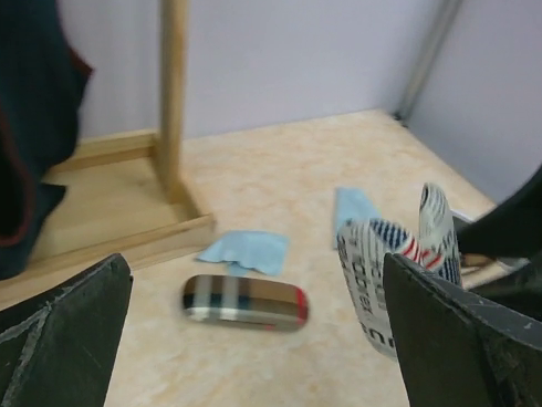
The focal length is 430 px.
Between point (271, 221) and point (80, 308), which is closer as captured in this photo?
point (80, 308)

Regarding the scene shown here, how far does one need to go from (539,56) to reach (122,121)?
72.8 centimetres

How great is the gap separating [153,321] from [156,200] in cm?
20.6

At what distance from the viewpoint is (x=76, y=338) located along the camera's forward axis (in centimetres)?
10.4

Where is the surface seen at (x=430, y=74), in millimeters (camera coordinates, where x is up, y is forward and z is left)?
(285, 969, -353)

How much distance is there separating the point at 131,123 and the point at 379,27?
0.514m

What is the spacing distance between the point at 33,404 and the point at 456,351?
0.090 m

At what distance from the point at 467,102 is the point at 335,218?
1.405ft

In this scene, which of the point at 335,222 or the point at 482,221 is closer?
the point at 482,221

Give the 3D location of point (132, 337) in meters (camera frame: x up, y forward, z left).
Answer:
(-0.157, 0.495, 0.162)

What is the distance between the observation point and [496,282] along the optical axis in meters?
0.276

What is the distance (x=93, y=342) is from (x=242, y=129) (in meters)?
0.760

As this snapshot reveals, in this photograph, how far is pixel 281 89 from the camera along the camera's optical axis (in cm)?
83.4

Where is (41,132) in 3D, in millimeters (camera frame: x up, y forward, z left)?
(83, 489, 266)

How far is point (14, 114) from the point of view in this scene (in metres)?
0.371

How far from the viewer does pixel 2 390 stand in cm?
7.3

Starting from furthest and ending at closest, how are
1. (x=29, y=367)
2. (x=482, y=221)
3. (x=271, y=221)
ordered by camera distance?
(x=271, y=221) → (x=482, y=221) → (x=29, y=367)

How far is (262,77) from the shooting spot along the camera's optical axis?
0.796 meters

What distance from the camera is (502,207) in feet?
1.053

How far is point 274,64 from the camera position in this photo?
31.11 inches

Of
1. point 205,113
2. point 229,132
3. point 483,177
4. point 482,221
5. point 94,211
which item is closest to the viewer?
point 482,221

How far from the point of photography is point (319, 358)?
0.520 m

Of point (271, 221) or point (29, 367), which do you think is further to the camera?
point (271, 221)
